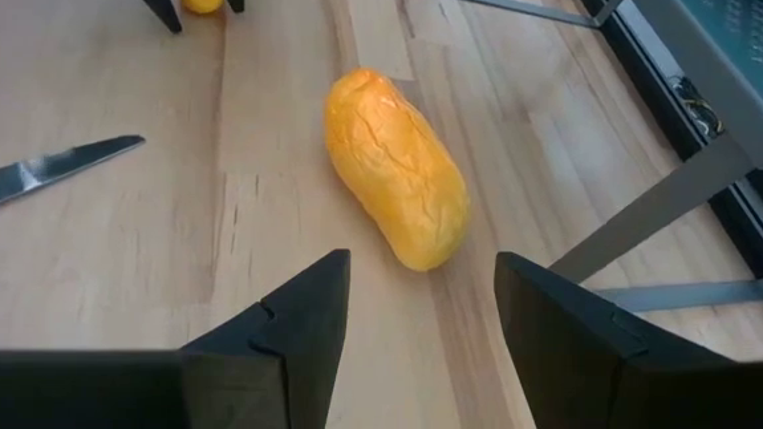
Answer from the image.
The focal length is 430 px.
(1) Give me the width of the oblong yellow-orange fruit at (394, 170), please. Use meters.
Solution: I'd put it at 0.054 m.
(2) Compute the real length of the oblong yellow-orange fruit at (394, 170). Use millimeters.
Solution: Looks like 113 mm.
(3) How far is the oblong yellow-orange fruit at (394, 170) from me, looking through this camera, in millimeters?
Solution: Approximately 215 mm.
